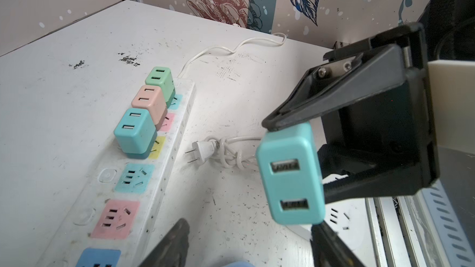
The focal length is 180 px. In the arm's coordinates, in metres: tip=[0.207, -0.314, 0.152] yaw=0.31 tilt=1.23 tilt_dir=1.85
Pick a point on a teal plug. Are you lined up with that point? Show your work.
Teal plug: at (287, 157)
Where the gripper would land, going straight down: (237, 263)
Offset right in the image ~ 0.014 m
Offset up in the image ~ 0.017 m
Image right, in the arm's axes = (cos(yaw), sin(yaw)) = (cos(0.31), sin(0.31)) = (0.952, 0.305)
Image up, in the arm's axes = (-sin(yaw), cos(yaw)) = (-0.305, 0.952)
Move = offset right * image right + offset up * image up = 0.014 * (0.952, 0.305) + 0.017 * (-0.305, 0.952) = (0.008, 0.020) m
New position = tip + move = (0.207, -0.314) + (0.008, 0.020) = (0.215, -0.294) m
Distance to move = sqrt(0.008**2 + 0.020**2) = 0.022 m
Lined up (within 0.02 m)? 0.022 >= 0.02, so no
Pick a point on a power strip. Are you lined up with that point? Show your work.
Power strip: at (103, 233)
Where the gripper would land, going straight down: (237, 263)
Offset right in the image ~ -0.132 m
Offset up in the image ~ 0.021 m
Image right, in the arm's axes = (cos(yaw), sin(yaw)) = (cos(0.31), sin(0.31)) = (0.952, 0.305)
Image up, in the arm's axes = (-sin(yaw), cos(yaw)) = (-0.305, 0.952)
Move = offset right * image right + offset up * image up = -0.132 * (0.952, 0.305) + 0.021 * (-0.305, 0.952) = (-0.132, -0.020) m
New position = tip + move = (0.207, -0.314) + (-0.132, -0.020) = (0.075, -0.334) m
Distance to move = sqrt((-0.132)**2 + (-0.020)**2) = 0.134 m
Lined up (within 0.02 m)? 0.134 >= 0.02, so no
